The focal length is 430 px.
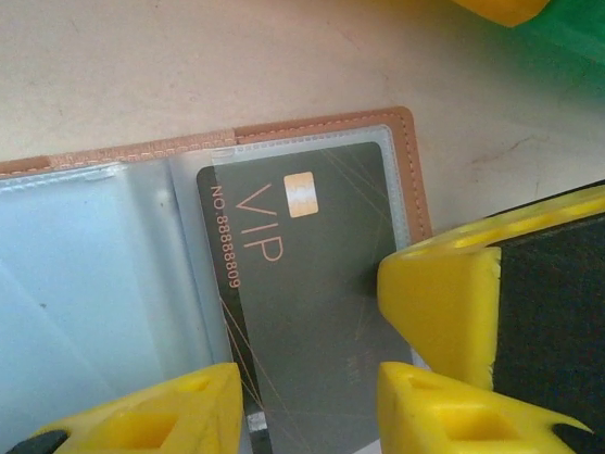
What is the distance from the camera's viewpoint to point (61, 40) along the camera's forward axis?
9.7 centimetres

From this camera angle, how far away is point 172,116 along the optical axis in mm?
108

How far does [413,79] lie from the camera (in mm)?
140

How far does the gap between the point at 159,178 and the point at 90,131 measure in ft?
0.06

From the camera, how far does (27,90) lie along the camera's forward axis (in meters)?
0.10

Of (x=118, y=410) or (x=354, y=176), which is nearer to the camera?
(x=118, y=410)

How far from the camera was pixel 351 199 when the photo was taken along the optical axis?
12.7 cm

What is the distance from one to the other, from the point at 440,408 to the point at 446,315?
2.4 centimetres

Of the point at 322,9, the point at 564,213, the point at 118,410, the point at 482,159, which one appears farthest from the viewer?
the point at 482,159

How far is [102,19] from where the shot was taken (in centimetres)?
10.1

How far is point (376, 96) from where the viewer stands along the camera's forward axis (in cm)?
13.4

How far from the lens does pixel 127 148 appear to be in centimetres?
10.4

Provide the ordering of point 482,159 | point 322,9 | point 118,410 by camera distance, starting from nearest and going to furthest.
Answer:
point 118,410 < point 322,9 < point 482,159

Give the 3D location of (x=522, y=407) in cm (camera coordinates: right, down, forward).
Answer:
(3.6, 3.0, 6.9)

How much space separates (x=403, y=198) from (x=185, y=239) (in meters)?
0.07

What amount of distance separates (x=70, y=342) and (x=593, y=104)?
0.21 m

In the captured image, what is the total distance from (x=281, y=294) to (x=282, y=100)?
55 millimetres

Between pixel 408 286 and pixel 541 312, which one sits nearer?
pixel 541 312

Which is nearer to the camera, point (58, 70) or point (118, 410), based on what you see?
point (118, 410)

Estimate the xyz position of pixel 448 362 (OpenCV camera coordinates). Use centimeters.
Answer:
(3.1, 2.9, 9.2)

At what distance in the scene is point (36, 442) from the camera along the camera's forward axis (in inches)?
2.41

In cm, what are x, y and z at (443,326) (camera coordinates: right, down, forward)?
(3.0, 2.1, 9.2)

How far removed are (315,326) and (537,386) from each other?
5.8 centimetres
